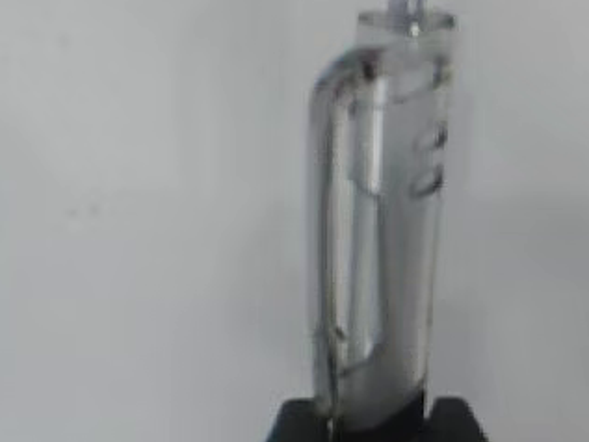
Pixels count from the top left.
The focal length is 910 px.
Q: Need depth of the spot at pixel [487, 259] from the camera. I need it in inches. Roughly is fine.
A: approx. 6 in
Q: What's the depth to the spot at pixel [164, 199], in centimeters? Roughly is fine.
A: approx. 15 cm
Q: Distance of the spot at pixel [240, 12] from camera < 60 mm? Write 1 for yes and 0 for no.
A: 0
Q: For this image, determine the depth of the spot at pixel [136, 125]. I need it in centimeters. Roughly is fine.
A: approx. 15 cm
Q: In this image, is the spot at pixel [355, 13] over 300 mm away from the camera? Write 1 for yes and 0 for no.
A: 0
